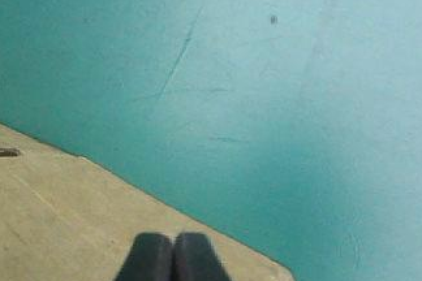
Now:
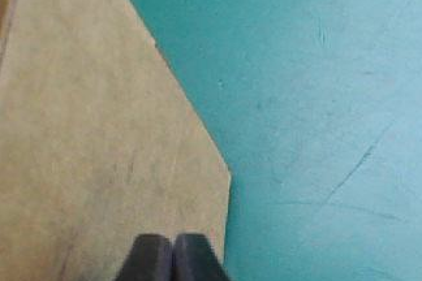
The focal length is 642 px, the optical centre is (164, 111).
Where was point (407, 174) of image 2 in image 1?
[225, 49]
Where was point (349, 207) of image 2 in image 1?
[184, 91]
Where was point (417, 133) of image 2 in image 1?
[226, 9]
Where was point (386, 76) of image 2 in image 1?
out of view
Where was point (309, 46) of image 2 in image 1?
out of view
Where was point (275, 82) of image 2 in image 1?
out of view
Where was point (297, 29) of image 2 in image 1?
out of view
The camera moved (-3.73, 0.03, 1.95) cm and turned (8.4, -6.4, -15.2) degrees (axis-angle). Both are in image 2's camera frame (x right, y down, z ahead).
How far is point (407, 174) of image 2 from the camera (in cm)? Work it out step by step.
In image 1: (225, 49)
Lens distortion: small
Corrected for the turn = (225, 49) rotated by (-8.4, 6.4, 15.2) degrees = (300, 170)
Disparity in x = 300 - 407 = -107 px
Pixels from centre = 300 - 164 = 136 px
Depth = (focal length * move right - pixels from centre * move ahead) / disparity = (642 * (-3.73) - 136 * 1.95) / (-107) = (-2394.66 - 265.2) / (-107) = -2659.86 / (-107) = 24.9 cm
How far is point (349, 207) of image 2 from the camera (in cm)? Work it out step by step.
In image 1: (184, 91)
Lens distortion: small
Corrected for the turn = (184, 91) rotated by (-8.4, 6.4, 15.2) degrees = (248, 200)
Disparity in x = 248 - 349 = -101 px
Pixels from centre = 248 - 164 = 84 px
Depth = (focal length * move right - pixels from centre * move ahead) / disparity = (642 * (-3.73) - 84 * 1.95) / (-101) = (-2394.66 - 163.8) / (-101) = -2558.46 / (-101) = 25.3 cm
